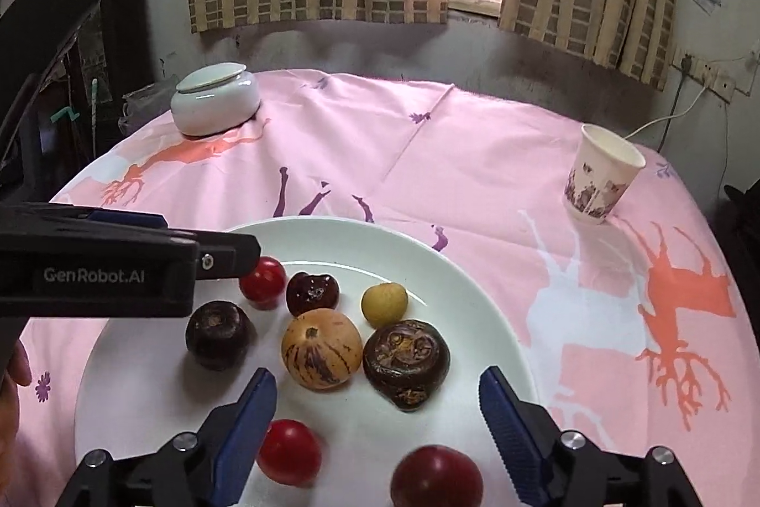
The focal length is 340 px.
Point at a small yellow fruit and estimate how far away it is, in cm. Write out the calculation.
Position in the image: (384, 304)
Opposite edges: (362, 312), (408, 296)
Size in pixels = √((408 - 362)² + (312 - 296)²) = 49 px
True size ≈ 2.8 cm
Depth = focal length · true size / size in pixels = 340 · 2.8 / 49 = 19.4 cm
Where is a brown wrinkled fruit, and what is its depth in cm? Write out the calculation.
Position in the image: (404, 358)
Opposite edges: (378, 391), (434, 327)
Size in pixels = √((434 - 378)² + (391 - 327)²) = 85 px
True size ≈ 4.4 cm
Depth = focal length · true size / size in pixels = 340 · 4.4 / 85 = 17.6 cm
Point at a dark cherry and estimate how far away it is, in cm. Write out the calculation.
Position in the image: (312, 292)
Opposite edges: (286, 297), (338, 285)
Size in pixels = √((338 - 286)² + (297 - 285)²) = 53 px
True size ≈ 3.2 cm
Depth = focal length · true size / size in pixels = 340 · 3.2 / 53 = 20.5 cm
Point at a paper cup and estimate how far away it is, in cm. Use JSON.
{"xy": [602, 172], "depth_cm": 24.5}
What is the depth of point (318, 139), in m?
0.38
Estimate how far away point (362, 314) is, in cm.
20.8
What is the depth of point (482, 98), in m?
0.48
